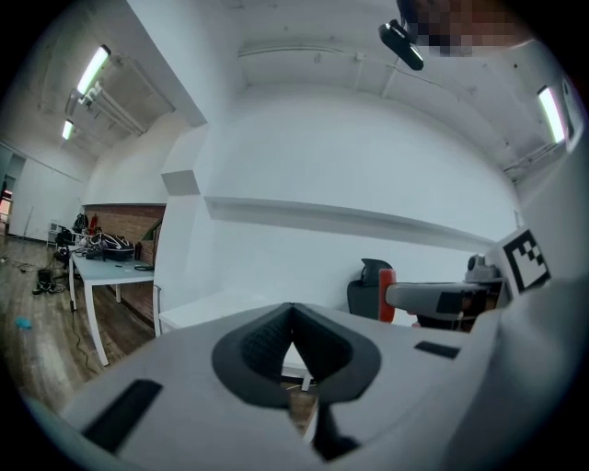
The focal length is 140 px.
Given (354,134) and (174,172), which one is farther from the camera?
(354,134)

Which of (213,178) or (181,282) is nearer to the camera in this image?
(181,282)

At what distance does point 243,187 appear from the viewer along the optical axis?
94.8cm

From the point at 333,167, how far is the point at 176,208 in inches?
50.97

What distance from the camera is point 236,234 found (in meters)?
1.058

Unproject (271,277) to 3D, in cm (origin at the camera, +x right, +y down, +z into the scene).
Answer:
(-17.1, 31.0, 99.5)

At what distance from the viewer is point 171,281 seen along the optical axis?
84.5 centimetres

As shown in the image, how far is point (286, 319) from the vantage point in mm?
97

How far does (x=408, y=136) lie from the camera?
96.4cm

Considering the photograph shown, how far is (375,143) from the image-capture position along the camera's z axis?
0.957 m

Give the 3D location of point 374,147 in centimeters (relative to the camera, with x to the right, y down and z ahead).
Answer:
(66.7, -73.7, 95.1)

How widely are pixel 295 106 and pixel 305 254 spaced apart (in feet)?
4.621

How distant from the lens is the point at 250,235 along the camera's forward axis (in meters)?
1.052

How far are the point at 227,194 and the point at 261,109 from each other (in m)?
0.988

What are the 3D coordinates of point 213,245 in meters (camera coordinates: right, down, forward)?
(-0.663, 0.079, 1.054)

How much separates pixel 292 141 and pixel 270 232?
2.483 ft

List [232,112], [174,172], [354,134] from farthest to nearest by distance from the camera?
[232,112], [354,134], [174,172]

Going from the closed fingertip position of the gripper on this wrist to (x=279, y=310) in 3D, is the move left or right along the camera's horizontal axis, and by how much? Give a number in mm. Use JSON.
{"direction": "left", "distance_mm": 19}

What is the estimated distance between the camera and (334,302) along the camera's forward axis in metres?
0.946

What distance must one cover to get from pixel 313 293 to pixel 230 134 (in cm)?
154.2

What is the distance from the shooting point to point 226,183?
96.3 centimetres

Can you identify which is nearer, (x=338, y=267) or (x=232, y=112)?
(x=338, y=267)

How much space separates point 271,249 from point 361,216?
74.6 centimetres

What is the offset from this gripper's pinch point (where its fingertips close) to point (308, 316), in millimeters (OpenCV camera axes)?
(2, 1, -25)

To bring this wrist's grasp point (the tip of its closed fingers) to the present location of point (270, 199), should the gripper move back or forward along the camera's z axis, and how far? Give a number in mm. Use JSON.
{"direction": "forward", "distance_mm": 813}

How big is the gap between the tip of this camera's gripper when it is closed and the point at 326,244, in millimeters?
933

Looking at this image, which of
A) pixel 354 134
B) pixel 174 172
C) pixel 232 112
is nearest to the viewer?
pixel 174 172
